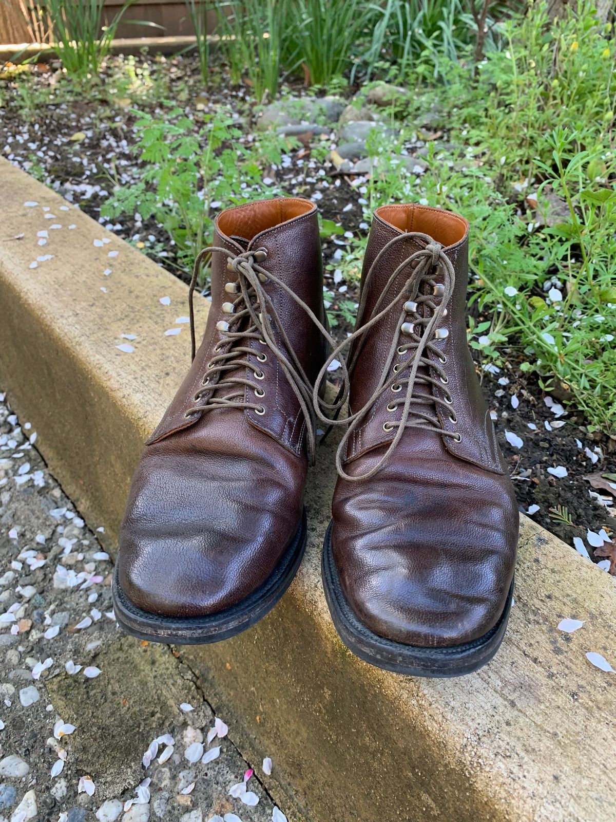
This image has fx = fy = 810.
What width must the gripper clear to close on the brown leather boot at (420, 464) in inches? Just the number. 4.2
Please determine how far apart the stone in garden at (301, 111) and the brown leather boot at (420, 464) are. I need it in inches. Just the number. 39.9
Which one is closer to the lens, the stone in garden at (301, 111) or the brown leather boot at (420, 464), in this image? brown leather boot
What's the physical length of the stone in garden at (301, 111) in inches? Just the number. 6.0
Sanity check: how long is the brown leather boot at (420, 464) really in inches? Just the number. 12.1
